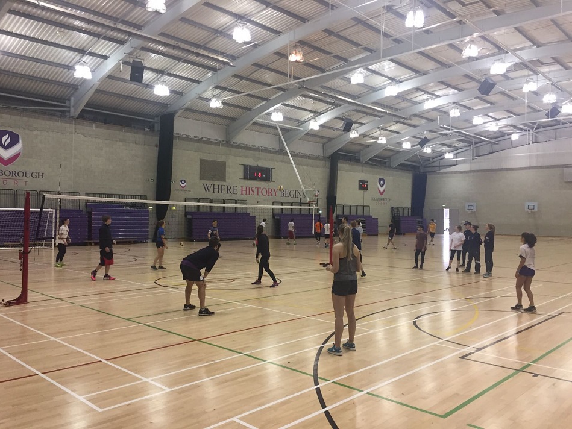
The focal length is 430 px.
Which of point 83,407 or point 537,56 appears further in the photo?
point 537,56

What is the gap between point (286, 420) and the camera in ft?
13.2

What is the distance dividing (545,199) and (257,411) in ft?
138

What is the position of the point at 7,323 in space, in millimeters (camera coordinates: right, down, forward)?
(-4824, 1885, 7532)

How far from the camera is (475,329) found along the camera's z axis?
7432 mm

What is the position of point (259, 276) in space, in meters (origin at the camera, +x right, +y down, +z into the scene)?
(-0.73, 1.71, 11.93)

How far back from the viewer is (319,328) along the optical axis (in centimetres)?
741

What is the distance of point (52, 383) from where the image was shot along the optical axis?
488 cm

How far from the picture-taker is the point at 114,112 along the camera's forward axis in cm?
2559

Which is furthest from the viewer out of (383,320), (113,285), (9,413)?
(113,285)

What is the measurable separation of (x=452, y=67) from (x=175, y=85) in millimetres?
15487

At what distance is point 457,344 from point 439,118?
30.7 metres

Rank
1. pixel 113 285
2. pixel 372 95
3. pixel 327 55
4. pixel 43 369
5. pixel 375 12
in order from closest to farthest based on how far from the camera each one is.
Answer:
1. pixel 43 369
2. pixel 113 285
3. pixel 375 12
4. pixel 327 55
5. pixel 372 95

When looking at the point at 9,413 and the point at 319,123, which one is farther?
the point at 319,123

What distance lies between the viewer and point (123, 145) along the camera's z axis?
25.9 m

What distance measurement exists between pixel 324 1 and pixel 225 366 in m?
16.5

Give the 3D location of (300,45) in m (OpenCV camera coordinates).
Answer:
(0.70, -8.23, 21.19)

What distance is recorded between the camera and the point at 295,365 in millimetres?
5574

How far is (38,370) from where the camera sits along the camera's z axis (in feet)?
17.3

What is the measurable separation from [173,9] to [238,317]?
13.7 metres

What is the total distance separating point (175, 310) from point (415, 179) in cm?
4200

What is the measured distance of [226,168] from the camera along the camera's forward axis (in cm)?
3081
